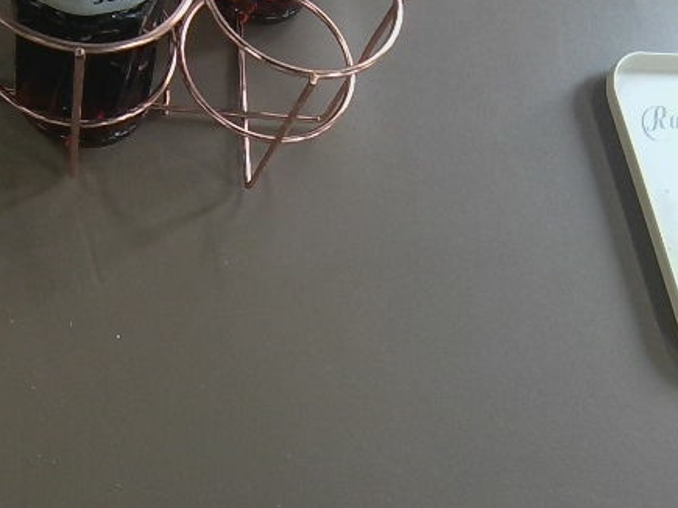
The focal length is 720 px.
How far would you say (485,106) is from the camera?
1.503 feet

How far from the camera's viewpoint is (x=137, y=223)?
0.36m

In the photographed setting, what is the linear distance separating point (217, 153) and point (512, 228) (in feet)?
0.59

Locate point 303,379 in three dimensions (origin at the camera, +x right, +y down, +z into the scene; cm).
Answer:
(-1.8, 6.3, 36.4)

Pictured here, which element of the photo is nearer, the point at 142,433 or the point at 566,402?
the point at 142,433

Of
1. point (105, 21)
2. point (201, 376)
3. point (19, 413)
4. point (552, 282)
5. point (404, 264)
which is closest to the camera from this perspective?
point (105, 21)

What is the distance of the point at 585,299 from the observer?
0.44m

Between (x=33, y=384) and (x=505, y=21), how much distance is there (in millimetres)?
368

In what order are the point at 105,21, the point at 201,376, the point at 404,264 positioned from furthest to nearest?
the point at 404,264
the point at 201,376
the point at 105,21

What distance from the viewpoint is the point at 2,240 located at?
13.05 inches

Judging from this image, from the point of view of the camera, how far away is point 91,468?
0.32m

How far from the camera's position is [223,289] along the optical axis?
0.36 meters

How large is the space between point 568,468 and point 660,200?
0.19 meters

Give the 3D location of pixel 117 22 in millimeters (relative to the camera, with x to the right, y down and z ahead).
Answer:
(-84, -88, 270)

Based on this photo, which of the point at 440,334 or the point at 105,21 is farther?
the point at 440,334

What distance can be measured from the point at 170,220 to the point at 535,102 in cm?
25.3

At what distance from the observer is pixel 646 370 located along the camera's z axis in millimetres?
440

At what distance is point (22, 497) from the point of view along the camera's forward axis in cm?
30.4

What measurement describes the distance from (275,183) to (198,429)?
0.442 feet

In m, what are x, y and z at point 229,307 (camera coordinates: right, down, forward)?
(-0.054, 0.027, 0.361)

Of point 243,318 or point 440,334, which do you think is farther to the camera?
point 440,334

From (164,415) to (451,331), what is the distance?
0.16 meters

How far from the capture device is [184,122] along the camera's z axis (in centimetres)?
38.2
